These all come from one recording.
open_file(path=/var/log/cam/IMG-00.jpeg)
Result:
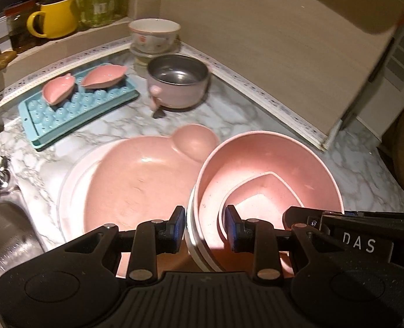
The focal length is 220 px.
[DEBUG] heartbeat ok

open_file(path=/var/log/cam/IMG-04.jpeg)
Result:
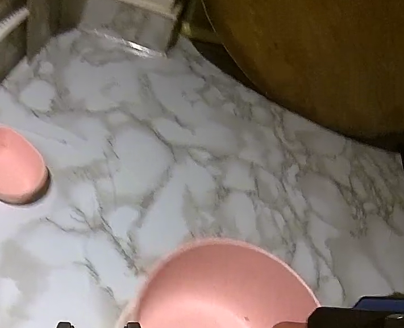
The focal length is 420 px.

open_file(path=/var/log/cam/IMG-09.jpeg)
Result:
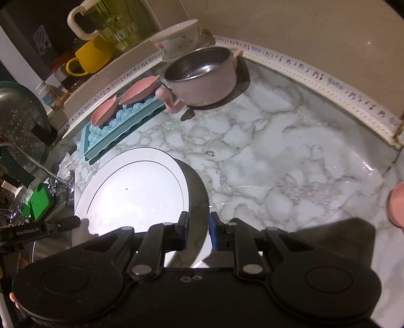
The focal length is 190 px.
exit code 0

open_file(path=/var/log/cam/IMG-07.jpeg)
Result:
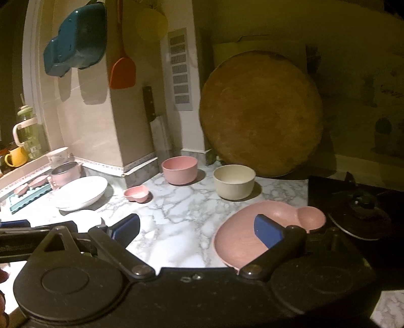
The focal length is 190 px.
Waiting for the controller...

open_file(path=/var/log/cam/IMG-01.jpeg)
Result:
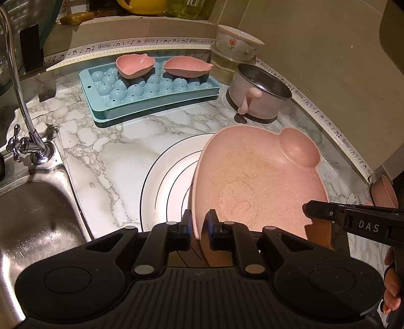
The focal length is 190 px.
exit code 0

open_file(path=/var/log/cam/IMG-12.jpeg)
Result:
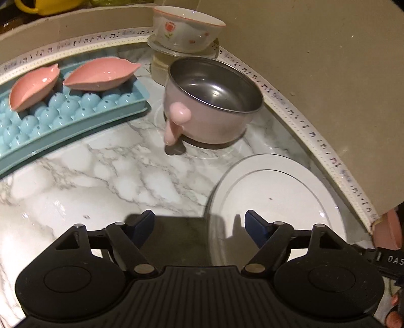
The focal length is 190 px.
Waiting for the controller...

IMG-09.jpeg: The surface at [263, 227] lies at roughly 18.3 centimeters from the camera.
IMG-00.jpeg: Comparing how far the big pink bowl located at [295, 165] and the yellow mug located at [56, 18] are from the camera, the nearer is the big pink bowl.
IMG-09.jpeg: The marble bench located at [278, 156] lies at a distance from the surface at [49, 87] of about 58.7 centimeters.
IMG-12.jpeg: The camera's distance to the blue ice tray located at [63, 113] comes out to 17.4 centimeters.
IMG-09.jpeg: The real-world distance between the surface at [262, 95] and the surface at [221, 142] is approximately 11.8 centimeters.
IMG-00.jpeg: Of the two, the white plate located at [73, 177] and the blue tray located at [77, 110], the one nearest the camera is the white plate.
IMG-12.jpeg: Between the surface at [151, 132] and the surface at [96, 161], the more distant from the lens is the surface at [151, 132].
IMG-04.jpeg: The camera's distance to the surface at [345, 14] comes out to 41.9 centimeters.
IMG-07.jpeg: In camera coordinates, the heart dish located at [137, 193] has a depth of 53.3 centimeters.
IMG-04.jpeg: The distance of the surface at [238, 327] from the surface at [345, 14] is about 34.4 centimeters.
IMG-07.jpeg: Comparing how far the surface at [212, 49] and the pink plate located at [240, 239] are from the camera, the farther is the surface at [212, 49].
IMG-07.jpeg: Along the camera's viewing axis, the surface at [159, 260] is 31.9 centimeters out.
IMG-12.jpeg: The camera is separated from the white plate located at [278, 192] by 22.5 centimeters.
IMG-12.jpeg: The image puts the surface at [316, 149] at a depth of 23.3 centimeters.
